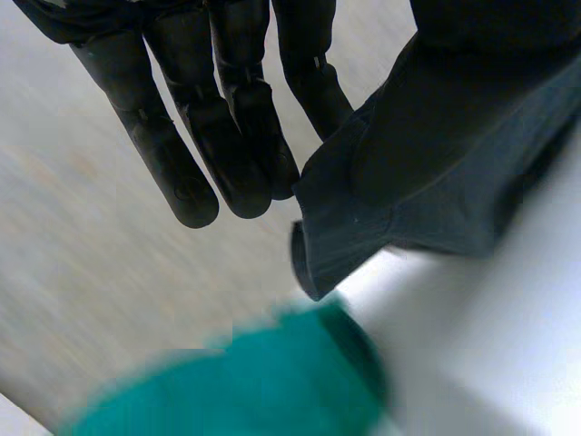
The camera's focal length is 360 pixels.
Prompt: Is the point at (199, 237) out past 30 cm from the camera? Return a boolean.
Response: True

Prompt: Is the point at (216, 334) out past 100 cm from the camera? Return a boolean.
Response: False

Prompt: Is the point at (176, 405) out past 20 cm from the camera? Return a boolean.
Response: True

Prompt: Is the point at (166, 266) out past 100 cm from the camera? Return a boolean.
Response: False

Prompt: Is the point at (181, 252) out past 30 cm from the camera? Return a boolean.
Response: True

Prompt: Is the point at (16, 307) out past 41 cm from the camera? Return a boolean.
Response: True

